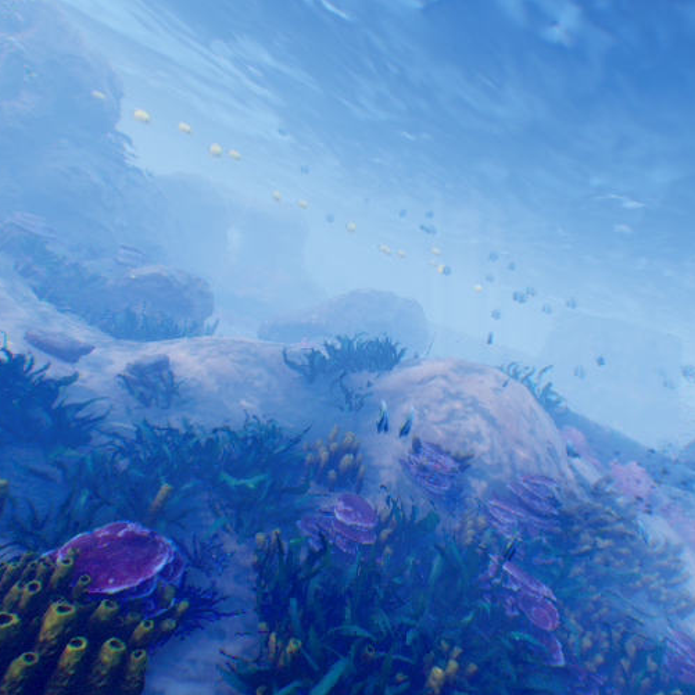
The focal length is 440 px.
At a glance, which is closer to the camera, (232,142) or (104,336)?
(104,336)

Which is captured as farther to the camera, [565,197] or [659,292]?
[659,292]

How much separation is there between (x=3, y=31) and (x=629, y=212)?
2556 centimetres

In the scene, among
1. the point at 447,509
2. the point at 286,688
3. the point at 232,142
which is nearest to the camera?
the point at 286,688

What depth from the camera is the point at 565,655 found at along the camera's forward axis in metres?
6.63

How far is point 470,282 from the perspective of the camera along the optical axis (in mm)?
53837

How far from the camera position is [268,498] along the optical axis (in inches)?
286

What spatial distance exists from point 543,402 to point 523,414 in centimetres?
385

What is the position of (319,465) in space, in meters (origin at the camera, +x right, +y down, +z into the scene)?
(-0.47, 2.12, 8.28)

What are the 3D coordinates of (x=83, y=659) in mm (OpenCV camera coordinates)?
(-1910, 2271, 3558)

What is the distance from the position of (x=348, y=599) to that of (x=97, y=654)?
2.71 m

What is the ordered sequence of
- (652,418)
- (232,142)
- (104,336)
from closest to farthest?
1. (104,336)
2. (652,418)
3. (232,142)

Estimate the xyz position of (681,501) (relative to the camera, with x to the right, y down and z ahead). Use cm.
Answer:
(1200, 548, 1542)

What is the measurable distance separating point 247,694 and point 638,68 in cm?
1533

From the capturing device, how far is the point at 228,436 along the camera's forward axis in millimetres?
7781

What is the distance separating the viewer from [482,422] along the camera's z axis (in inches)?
388

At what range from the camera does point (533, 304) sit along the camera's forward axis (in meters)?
51.0

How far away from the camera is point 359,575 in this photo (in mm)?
5525

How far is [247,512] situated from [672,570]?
9579mm

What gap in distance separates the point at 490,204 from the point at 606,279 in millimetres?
11500

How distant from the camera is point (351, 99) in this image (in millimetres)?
19786

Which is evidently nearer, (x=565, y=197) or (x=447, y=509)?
(x=447, y=509)

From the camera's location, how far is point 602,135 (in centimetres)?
1439
